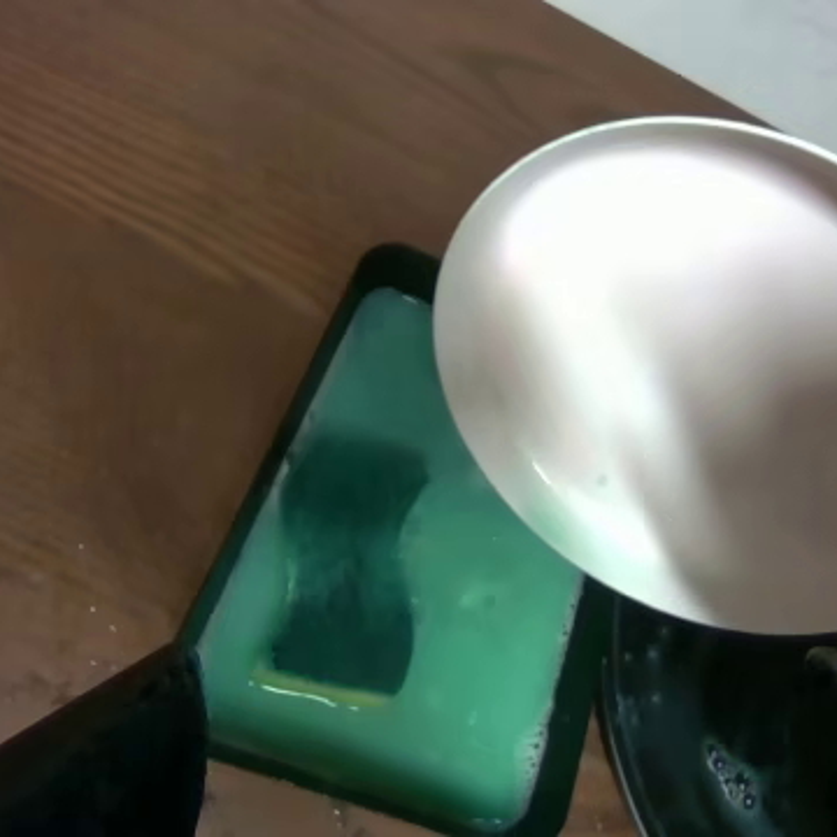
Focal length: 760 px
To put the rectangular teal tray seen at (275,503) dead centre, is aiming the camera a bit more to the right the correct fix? No
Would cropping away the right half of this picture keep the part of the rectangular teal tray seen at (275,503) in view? Yes
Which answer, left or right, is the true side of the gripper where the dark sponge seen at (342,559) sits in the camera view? Left
